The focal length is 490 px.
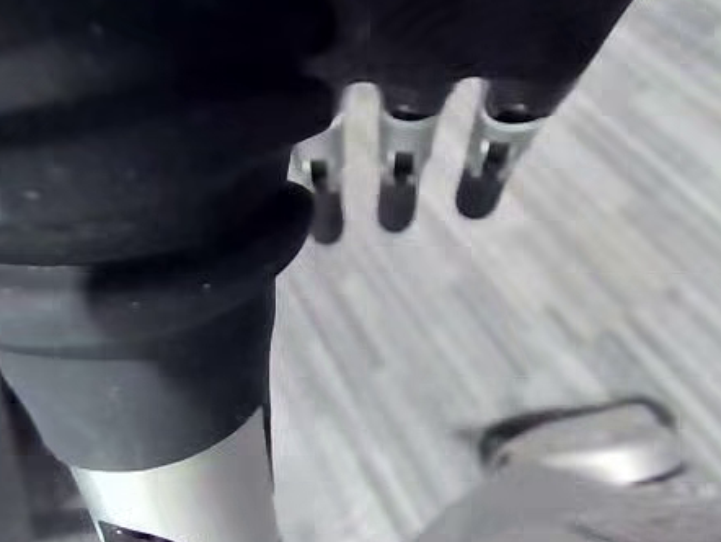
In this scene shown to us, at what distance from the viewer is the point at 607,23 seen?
0.08 m

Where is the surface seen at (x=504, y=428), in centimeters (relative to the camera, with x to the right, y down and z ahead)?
(16.9, 18.5, 58.6)

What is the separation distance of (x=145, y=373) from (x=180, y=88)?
0.04 meters

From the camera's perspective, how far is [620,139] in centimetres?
61.9

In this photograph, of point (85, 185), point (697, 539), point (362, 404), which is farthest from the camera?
point (362, 404)

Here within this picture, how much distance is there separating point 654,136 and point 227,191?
0.67m

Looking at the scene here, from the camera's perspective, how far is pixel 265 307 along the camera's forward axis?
8.1 cm

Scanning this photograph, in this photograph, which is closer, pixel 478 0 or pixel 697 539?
pixel 478 0

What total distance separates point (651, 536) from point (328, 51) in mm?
185

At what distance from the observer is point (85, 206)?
0.194 ft

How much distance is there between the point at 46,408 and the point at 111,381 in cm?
1.7

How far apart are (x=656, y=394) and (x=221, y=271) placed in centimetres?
58.9

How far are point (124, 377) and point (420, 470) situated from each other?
59.3 centimetres

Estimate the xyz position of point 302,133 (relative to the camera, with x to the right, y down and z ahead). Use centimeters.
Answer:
(-0.8, -1.8, 6.5)

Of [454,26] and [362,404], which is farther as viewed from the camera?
[362,404]

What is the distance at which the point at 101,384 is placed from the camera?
7.8cm

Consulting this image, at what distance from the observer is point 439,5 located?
6.8 cm

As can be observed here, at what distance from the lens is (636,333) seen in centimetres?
55.5

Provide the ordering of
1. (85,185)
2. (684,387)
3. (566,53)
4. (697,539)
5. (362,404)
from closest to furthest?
(85,185) < (566,53) < (697,539) < (684,387) < (362,404)

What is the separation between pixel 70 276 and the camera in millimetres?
64

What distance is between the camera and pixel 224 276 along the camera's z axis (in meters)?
0.06

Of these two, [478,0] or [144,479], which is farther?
[144,479]

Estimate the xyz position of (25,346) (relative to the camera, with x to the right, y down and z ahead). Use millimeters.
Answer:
(-48, 11, 71)
